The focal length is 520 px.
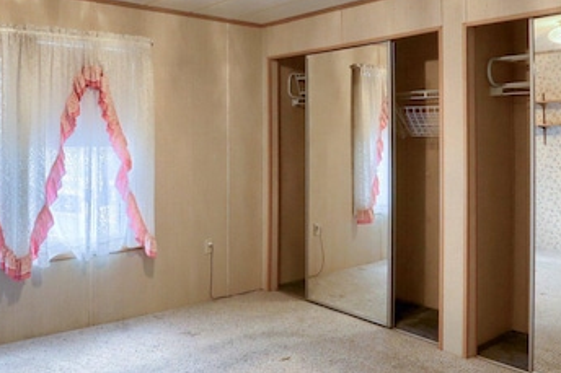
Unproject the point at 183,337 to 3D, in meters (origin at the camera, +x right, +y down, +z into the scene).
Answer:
(-0.67, 1.02, 3.52)

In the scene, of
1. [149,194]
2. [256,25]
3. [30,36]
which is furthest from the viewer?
[256,25]

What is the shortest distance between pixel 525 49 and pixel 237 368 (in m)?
2.55

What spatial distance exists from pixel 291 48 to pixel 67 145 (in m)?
2.07

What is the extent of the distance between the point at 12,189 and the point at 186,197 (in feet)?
4.65

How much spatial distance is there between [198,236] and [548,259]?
2362 mm

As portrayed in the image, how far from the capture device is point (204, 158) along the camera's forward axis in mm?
4246

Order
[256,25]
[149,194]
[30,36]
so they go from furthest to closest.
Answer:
[256,25] > [149,194] > [30,36]

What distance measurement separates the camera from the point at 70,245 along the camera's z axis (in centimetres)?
339

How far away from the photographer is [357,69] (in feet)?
13.1

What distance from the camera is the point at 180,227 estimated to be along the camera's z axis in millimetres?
4107

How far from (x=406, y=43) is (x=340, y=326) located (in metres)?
2.16

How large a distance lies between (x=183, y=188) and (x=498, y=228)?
7.20 ft

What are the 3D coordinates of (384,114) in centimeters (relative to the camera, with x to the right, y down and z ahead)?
(71, -52, 388)

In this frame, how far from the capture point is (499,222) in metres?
3.60

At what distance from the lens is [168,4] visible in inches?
148

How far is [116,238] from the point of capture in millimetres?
3653

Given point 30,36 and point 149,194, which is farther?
point 149,194

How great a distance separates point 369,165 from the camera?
4010mm

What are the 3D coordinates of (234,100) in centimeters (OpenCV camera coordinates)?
(-41, -75, 445)

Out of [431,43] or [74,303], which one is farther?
[431,43]

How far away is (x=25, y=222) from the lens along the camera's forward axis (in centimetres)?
314
